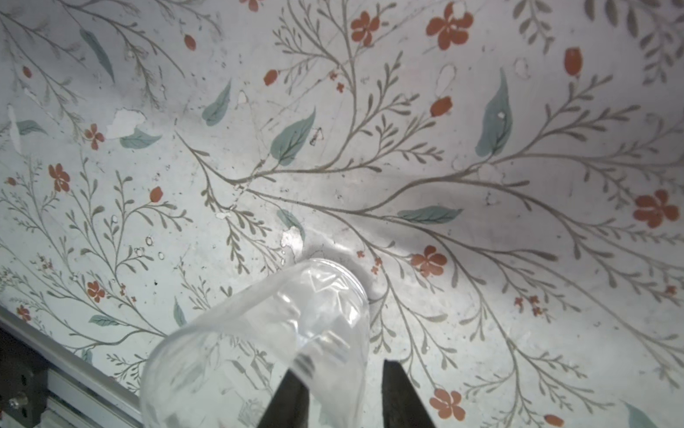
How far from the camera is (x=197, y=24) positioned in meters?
0.152

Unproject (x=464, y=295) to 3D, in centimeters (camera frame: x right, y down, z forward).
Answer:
(5.9, 3.7, 14.1)

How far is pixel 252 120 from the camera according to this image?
0.506 feet

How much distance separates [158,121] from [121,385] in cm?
19.5

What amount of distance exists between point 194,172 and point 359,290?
0.114 m

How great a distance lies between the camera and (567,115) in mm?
115

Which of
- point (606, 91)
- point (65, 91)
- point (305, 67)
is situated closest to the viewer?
point (606, 91)

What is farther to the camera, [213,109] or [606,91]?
[213,109]

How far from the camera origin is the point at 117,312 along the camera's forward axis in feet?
0.698

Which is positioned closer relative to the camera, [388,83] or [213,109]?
[388,83]

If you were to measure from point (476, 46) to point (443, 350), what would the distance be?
133 millimetres

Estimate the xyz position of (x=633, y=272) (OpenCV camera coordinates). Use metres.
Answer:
(0.121, 0.023, 0.119)

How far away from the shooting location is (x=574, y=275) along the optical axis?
0.411 ft

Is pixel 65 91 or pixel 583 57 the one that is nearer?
pixel 583 57

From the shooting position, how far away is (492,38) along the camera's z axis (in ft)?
0.384

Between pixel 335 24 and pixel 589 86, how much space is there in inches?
4.22

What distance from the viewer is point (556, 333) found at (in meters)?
0.132

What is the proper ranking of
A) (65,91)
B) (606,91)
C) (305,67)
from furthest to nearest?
1. (65,91)
2. (305,67)
3. (606,91)

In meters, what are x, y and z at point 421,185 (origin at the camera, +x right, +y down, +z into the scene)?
(0.037, -0.012, 0.136)

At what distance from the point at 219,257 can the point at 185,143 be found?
65 mm

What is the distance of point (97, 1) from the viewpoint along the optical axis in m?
0.167

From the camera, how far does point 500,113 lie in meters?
0.121

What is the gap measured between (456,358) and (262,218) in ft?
0.404
